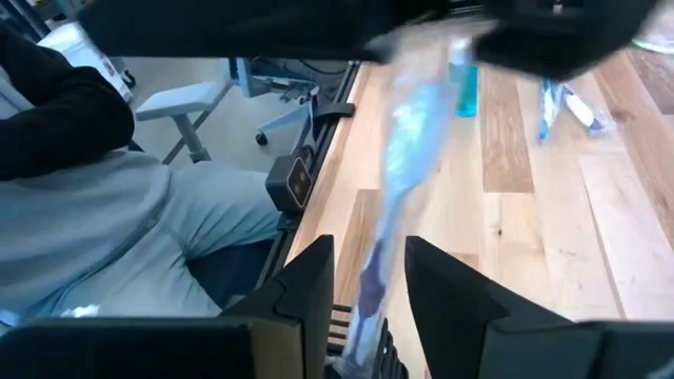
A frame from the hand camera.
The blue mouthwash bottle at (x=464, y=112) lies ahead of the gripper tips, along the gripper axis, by 13.3 inches.
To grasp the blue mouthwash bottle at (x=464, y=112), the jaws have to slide right.
